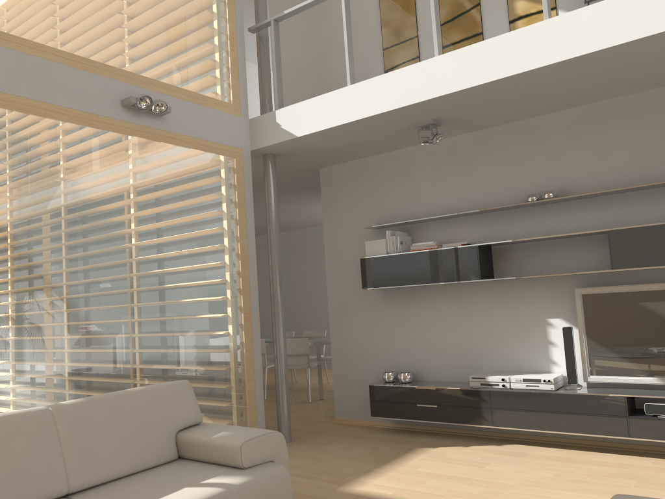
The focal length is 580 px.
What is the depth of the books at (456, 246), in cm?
509.3
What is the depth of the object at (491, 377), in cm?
486.9
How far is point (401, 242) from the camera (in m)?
5.434
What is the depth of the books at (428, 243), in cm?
526.5
